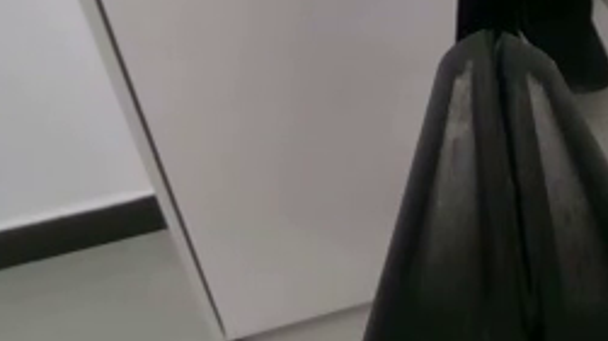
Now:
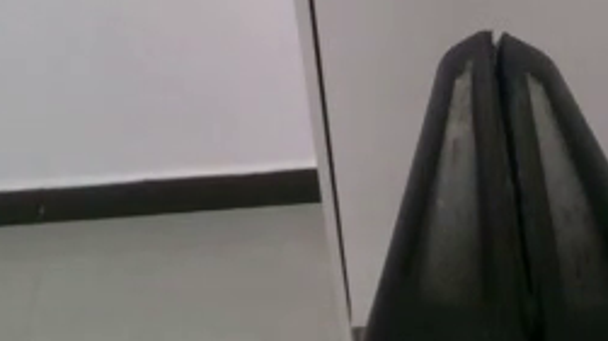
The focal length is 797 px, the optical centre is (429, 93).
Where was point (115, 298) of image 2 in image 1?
out of view
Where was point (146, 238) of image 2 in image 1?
[5, 293]
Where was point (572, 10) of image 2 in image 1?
out of view
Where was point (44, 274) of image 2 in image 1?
out of view
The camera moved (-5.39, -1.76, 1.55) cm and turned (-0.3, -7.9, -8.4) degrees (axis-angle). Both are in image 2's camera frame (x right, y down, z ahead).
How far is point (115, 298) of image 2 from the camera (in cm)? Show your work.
Same point in image 1: out of view, so can't triangulate
Depth by eye ≈ 110.8 cm
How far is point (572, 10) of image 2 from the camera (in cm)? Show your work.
Same point in image 1: out of view, so can't triangulate
Depth by eye ≈ 59.6 cm
